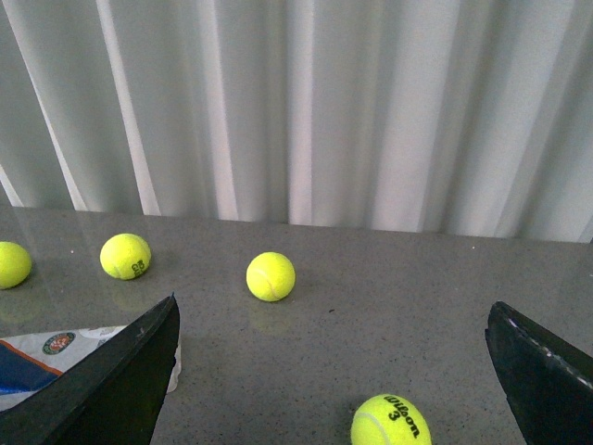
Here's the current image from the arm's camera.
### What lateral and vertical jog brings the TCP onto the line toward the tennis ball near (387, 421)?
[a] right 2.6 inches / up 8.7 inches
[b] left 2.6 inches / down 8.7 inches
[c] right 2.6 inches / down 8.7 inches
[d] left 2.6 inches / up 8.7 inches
c

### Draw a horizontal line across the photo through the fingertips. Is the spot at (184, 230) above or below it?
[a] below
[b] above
b

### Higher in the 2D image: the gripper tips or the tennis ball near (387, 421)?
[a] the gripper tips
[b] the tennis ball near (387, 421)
a

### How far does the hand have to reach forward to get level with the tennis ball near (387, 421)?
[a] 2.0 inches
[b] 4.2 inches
b

